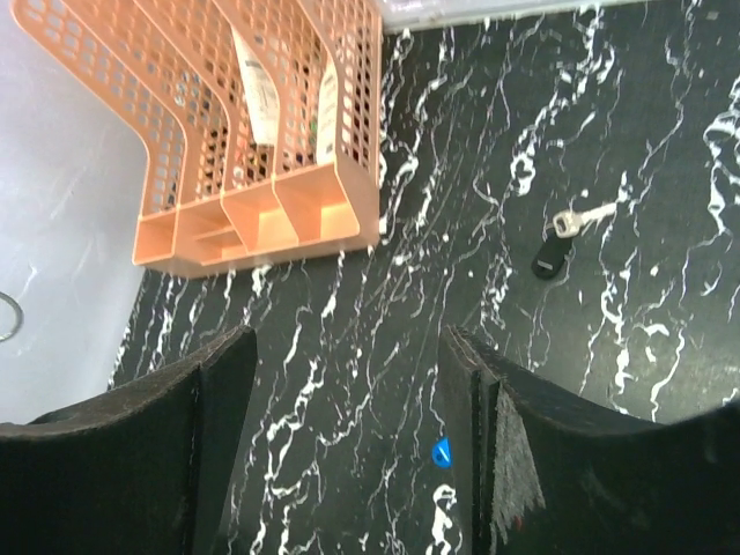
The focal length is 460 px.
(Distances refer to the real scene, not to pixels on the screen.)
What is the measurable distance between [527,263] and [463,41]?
0.910 ft

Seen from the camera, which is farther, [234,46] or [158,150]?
[158,150]

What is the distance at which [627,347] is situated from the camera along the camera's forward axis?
0.37 meters

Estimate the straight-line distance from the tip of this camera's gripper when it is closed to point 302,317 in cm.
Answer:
40.5

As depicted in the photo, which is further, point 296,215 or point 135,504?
point 296,215

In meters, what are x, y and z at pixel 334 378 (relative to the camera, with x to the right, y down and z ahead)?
(-0.040, 0.107, 0.503)

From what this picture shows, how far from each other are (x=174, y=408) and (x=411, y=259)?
41.5 centimetres

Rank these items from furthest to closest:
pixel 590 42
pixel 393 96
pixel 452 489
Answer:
pixel 393 96, pixel 590 42, pixel 452 489

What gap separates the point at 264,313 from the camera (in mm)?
579

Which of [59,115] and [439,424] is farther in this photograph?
[59,115]

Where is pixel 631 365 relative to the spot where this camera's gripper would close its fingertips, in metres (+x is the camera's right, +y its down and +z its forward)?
(0.218, 0.051, 0.213)

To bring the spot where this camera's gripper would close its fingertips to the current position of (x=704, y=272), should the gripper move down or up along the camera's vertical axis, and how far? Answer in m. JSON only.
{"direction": "up", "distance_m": 0.024}

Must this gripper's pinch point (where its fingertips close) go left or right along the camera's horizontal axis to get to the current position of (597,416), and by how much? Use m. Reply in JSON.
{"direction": "right", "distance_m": 0.044}

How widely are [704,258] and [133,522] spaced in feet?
1.36

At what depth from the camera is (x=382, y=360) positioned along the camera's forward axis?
1.569 feet

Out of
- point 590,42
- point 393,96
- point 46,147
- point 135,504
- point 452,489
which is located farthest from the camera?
point 46,147

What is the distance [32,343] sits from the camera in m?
0.65

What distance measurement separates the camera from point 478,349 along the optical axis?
0.12 metres

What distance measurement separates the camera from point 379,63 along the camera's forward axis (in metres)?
0.57

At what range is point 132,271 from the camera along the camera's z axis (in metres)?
0.74

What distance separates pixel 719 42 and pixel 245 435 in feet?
2.02

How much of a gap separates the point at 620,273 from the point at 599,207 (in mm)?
63

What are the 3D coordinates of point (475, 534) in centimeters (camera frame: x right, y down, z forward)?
(2.4, 5.7, 10.2)

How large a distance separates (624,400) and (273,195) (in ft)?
1.34

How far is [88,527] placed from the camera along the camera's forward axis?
60 mm

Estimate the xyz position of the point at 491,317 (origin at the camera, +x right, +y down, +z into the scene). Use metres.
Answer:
(0.114, 0.034, 0.429)

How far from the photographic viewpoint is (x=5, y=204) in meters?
0.59
